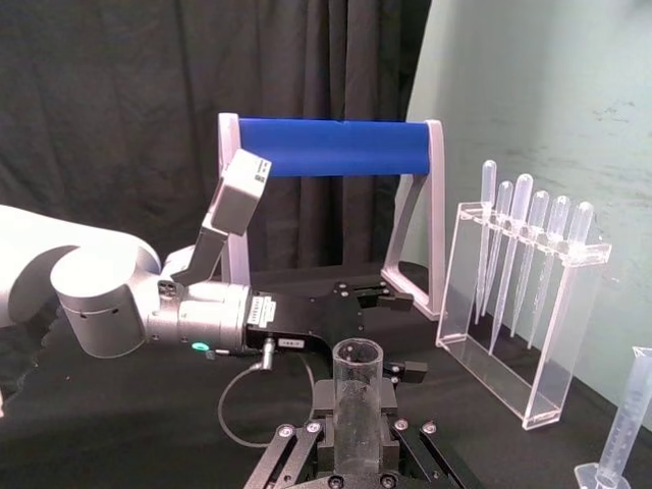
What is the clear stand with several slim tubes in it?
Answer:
It is a clear plastic rack holding plastic droppers.
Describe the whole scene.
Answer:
A robot arm with a black gripper reaches in from the left over a black-covered surface, with a clear cylinder held upright in front. Behind it is a pale frame with a blue panel, and on the right are a clear rack of droppers and a graduated cylinder. A dark curtain and a pale green wall form the background.
Find which of the spot at pixel (359, 14) and the test tube at pixel (358, 392) lies farther from the camera.
Answer:
The spot at pixel (359, 14)
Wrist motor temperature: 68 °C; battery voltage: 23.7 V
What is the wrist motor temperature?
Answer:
The wrist motor temperature is 68 °C.
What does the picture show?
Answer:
A white and black robot arm works on a dark surface among clear lab containers and a rack of plastic droppers.
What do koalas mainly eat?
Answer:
Eucalyptus leaves
Distance of the spot at pixel (402, 83) from the lens in cm?
Answer:
107.3 centimetres
